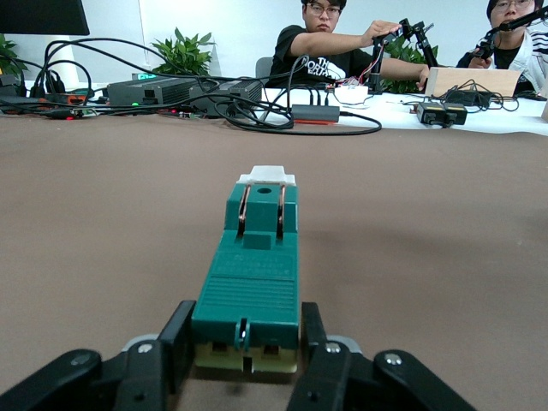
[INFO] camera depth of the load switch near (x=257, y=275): 6.2 inches
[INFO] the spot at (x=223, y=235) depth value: 7.3 inches
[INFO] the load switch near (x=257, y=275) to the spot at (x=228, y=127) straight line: 18.1 inches
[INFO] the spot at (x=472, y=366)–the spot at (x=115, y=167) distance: 14.9 inches
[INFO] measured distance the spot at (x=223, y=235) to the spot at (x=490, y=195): 11.1 inches
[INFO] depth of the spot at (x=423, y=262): 8.7 inches
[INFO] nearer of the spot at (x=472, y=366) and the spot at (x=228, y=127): the spot at (x=472, y=366)
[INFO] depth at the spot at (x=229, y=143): 19.0 inches
